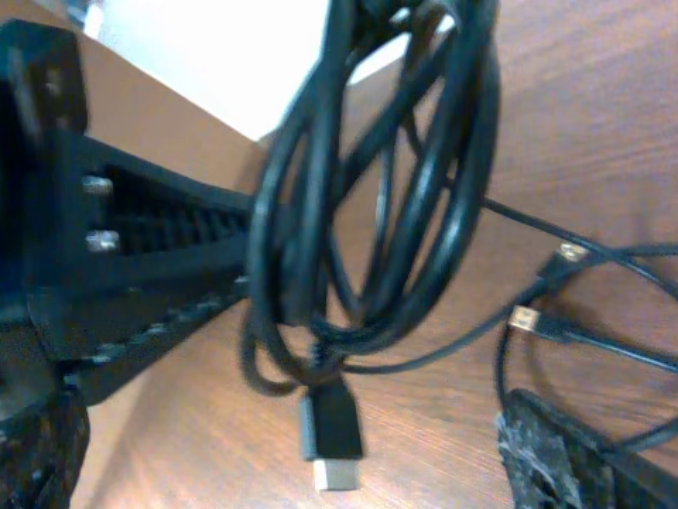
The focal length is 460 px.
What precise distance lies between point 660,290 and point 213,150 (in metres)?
0.83

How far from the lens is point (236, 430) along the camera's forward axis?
0.50m

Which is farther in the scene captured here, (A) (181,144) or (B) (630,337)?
(A) (181,144)

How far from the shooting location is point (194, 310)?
0.12m

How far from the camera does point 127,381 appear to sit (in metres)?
0.12

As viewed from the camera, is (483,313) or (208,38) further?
(208,38)

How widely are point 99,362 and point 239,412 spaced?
437 mm

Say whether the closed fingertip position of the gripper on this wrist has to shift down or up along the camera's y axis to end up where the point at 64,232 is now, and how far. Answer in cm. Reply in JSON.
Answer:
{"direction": "up", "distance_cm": 3.9}

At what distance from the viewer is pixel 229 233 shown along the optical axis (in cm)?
13.6

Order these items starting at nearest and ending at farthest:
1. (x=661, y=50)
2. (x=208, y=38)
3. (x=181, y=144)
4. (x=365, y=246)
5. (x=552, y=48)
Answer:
(x=661, y=50) < (x=552, y=48) < (x=365, y=246) < (x=208, y=38) < (x=181, y=144)

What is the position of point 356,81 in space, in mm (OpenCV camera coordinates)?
(25, -261, 696)

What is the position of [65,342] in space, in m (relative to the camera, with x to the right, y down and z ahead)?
(-0.060, 0.020, 0.096)

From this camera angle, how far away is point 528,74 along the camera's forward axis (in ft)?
1.33

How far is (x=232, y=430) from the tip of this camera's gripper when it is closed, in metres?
0.46

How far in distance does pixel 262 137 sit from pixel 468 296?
708mm

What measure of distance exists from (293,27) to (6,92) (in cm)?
59.9

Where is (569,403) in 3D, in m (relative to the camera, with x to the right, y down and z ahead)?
(0.123, 0.080, 0.258)

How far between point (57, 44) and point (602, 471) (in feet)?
0.48

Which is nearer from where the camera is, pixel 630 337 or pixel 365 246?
pixel 630 337

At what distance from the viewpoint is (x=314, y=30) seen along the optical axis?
2.039 feet

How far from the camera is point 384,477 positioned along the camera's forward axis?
324 millimetres

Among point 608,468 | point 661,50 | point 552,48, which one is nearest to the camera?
point 608,468

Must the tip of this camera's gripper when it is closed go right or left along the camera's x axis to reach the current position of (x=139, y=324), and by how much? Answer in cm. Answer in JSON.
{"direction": "left", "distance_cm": 4.0}

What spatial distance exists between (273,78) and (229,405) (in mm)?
515

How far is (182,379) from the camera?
685mm

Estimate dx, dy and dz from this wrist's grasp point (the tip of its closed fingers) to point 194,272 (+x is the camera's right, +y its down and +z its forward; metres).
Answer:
(-0.027, -0.030, 0.020)

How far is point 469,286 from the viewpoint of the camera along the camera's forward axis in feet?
1.14
